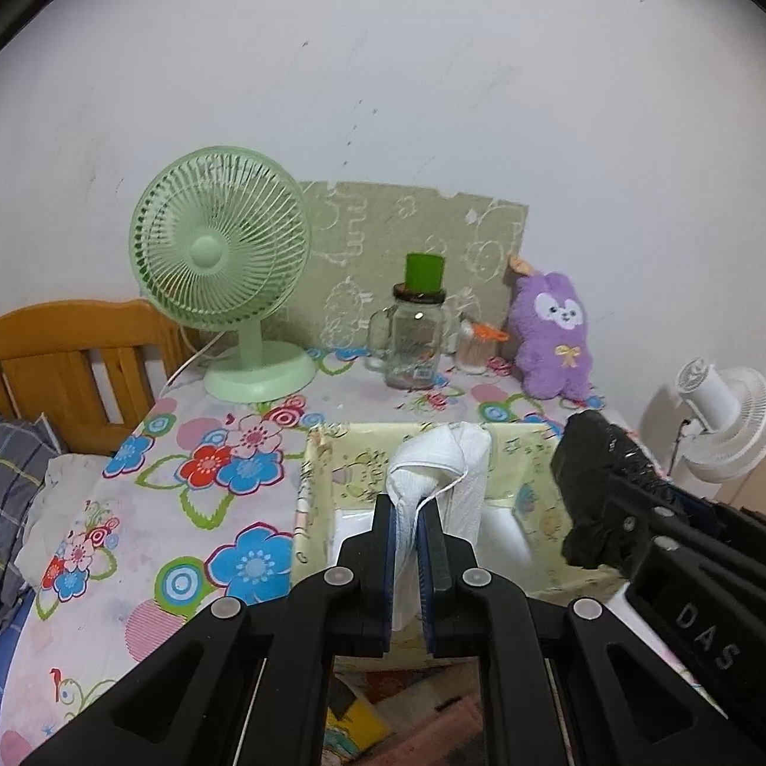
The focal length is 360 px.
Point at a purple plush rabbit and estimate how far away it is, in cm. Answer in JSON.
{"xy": [546, 312], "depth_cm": 51.4}
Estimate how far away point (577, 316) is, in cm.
52.2
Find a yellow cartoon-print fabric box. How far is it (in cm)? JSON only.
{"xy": [343, 474], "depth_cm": 28.0}
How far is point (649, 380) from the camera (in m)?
0.71
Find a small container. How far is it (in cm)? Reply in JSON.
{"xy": [478, 342], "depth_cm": 53.8}
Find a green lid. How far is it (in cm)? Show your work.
Pixel: (422, 267)
Opposite edges: (405, 271), (442, 274)
Span in the image = √((442 - 405)² + (274 - 271)²) = 37 px
Physical span ≈ 4.7 cm
Distance = focal length × physical span / span in the image = 360 × 4.7 / 37 = 45.7 cm
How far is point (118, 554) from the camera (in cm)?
23.3
